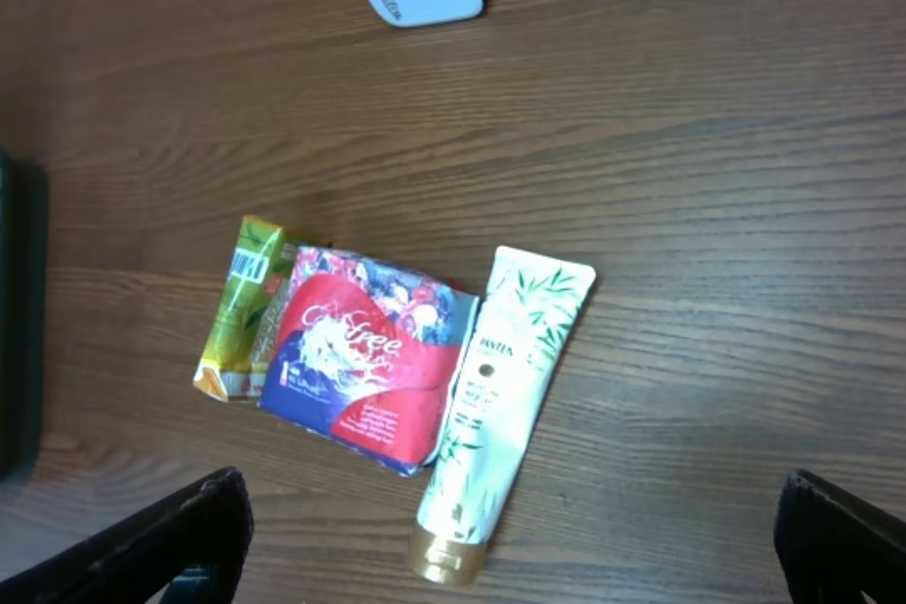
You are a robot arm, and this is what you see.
### How far are the gripper fingertips from the barcode?
0.35 meters.

